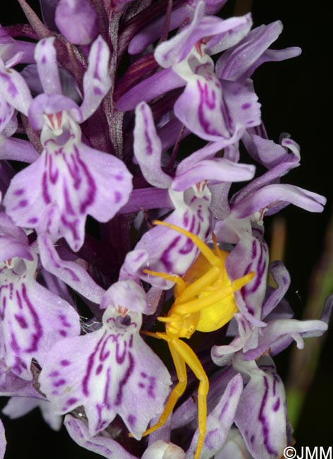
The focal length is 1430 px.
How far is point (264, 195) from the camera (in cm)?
12.5
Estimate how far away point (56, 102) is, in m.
0.112
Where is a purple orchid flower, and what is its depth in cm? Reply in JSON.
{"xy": [67, 158], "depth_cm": 11.4}
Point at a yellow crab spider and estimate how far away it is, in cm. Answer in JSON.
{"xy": [193, 316], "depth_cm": 11.9}
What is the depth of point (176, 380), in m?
0.124
